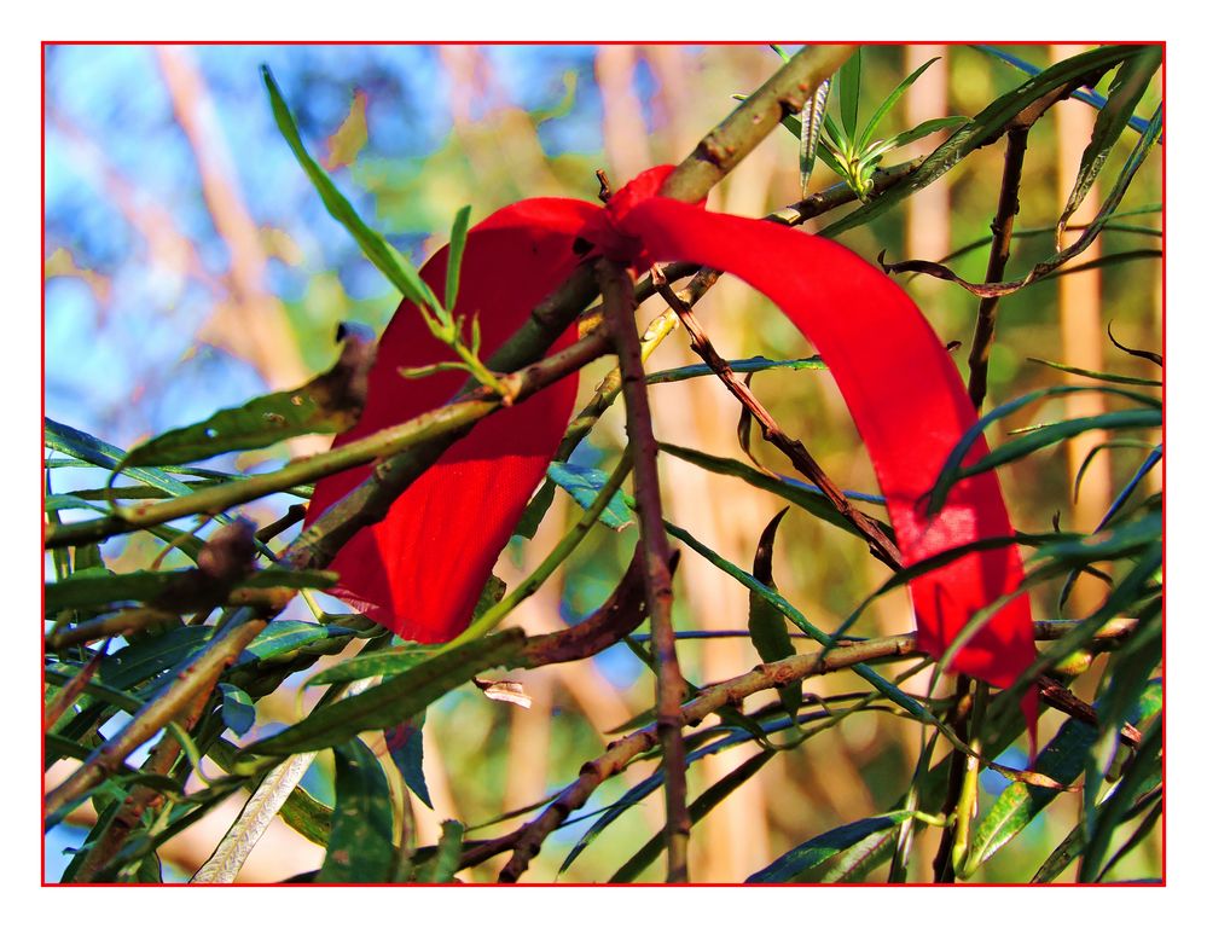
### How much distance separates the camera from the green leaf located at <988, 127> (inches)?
19.3 in

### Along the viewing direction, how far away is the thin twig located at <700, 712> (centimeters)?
42.4 cm

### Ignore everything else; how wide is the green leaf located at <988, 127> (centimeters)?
0.8 cm

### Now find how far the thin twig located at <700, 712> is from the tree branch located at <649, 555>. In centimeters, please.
9.3 cm

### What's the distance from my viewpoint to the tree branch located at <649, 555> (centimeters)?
34.1 cm

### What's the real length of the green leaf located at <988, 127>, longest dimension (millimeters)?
101 mm

